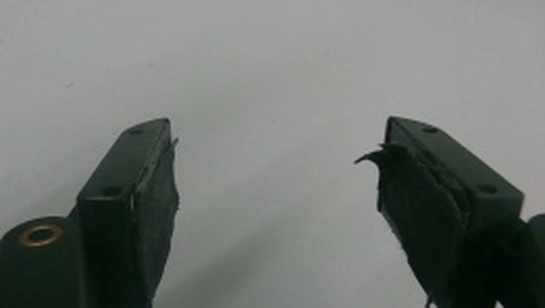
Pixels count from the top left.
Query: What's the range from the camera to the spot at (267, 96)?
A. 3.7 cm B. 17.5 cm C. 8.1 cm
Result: B.
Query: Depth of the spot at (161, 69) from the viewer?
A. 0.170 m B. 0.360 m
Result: A.
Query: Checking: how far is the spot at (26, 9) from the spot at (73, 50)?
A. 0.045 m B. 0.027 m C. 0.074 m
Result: B.
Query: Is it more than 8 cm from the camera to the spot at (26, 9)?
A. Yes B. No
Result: A.
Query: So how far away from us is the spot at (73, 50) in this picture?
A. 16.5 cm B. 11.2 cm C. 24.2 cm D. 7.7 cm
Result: A.
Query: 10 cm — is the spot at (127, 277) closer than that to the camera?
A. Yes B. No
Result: A.
